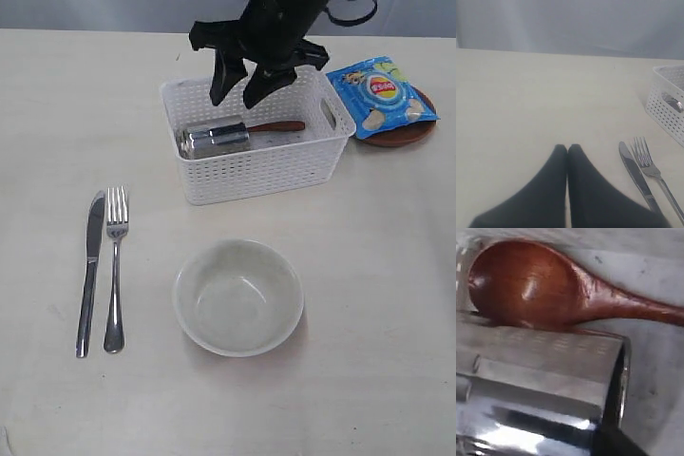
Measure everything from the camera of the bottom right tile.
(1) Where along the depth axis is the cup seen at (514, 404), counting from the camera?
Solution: 15.3 cm
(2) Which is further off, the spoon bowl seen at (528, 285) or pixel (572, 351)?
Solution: the spoon bowl seen at (528, 285)
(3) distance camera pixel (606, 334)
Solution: 18.6 cm
